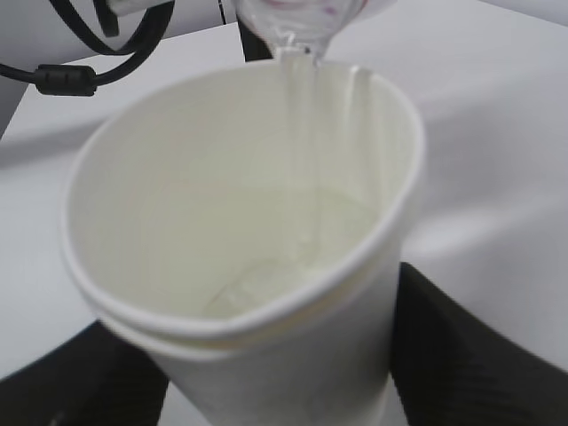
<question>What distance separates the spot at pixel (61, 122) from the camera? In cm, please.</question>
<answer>49.9 cm</answer>
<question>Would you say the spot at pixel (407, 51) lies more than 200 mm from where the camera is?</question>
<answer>Yep</answer>
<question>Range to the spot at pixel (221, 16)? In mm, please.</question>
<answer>748 mm</answer>
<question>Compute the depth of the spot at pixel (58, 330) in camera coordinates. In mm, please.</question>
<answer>247 mm</answer>
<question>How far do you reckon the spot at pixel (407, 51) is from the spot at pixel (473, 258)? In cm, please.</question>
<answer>33.3 cm</answer>
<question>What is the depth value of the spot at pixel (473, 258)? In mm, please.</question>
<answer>238 mm</answer>
